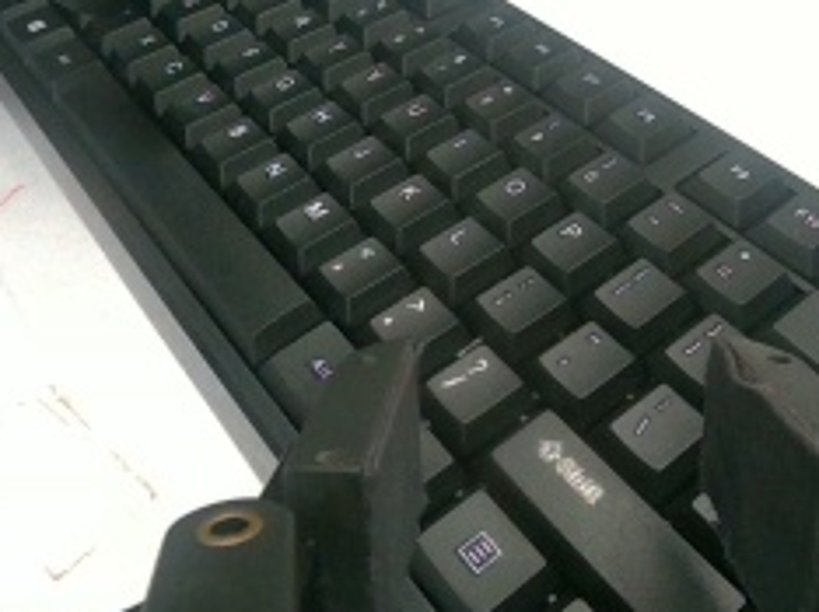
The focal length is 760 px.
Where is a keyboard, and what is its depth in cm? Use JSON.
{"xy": [369, 162], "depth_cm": 17.7}
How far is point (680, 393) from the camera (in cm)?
14.0
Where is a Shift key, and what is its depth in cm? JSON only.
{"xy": [649, 582], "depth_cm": 11.7}
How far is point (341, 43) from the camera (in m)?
0.21
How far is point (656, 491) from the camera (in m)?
0.13
